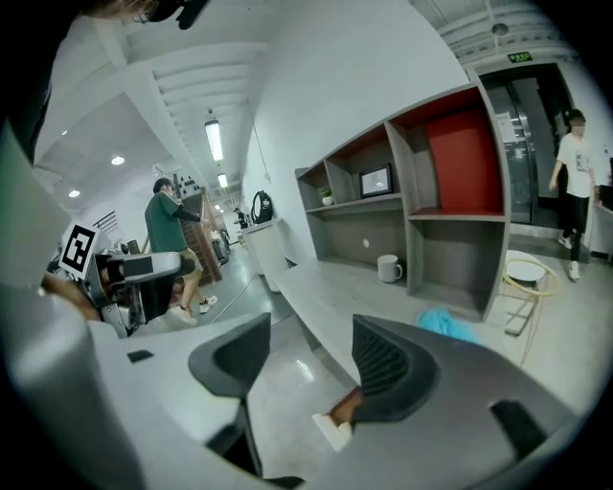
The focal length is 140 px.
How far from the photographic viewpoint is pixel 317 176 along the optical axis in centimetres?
87.0

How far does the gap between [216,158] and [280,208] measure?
1968mm

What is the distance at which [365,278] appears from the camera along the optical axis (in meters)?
0.63

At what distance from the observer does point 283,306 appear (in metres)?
1.30

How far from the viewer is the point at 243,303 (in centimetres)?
148.3

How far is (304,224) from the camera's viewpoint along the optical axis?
4.456 feet

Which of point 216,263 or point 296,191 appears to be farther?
point 216,263

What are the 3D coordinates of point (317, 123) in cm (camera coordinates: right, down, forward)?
(3.5, -69.2, 69.3)

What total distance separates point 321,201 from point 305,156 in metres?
0.35

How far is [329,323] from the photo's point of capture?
435 millimetres

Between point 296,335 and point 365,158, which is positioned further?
point 296,335

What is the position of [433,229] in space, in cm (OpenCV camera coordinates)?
(42.0, -5.0, 41.1)

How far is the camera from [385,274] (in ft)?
1.79

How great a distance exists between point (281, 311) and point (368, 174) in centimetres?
124.4

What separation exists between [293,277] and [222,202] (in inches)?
183.32

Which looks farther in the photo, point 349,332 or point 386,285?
point 386,285

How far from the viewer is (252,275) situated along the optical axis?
2299 mm

